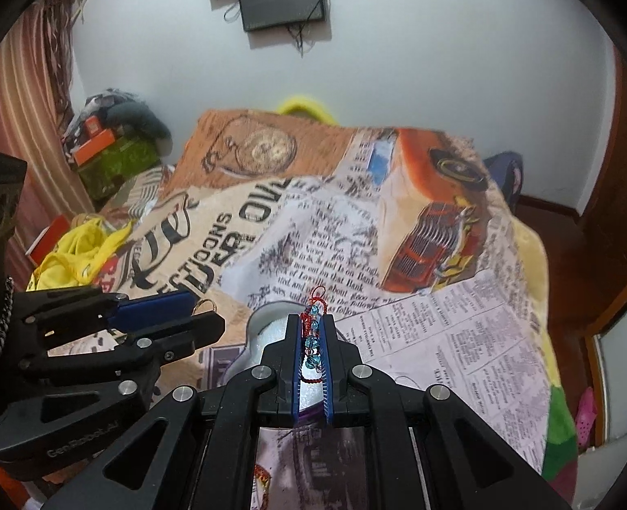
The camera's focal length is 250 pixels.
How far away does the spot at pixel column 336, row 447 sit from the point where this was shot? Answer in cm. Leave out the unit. 13.5
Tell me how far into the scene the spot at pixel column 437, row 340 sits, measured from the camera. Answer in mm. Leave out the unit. 185
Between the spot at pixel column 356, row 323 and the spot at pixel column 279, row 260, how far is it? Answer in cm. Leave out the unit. 9.9
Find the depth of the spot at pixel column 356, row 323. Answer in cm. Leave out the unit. 21.2
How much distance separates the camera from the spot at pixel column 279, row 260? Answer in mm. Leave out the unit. 253
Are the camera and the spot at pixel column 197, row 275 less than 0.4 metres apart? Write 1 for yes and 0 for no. 1
